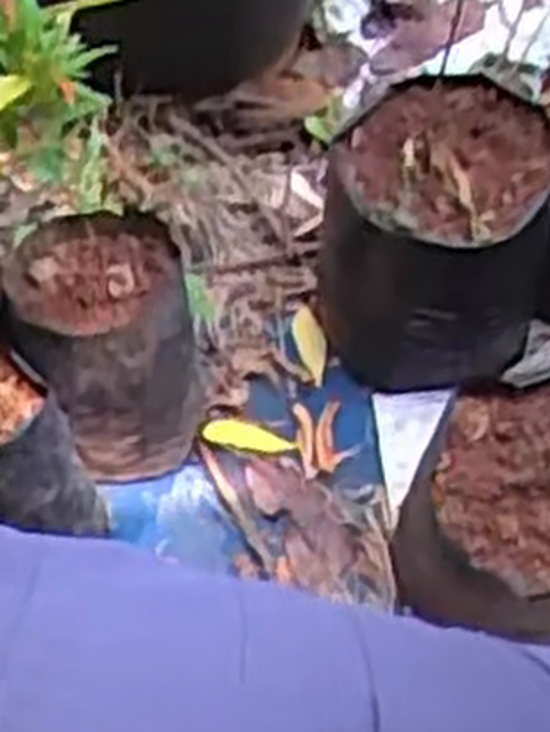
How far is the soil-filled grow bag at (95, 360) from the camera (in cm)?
95.3
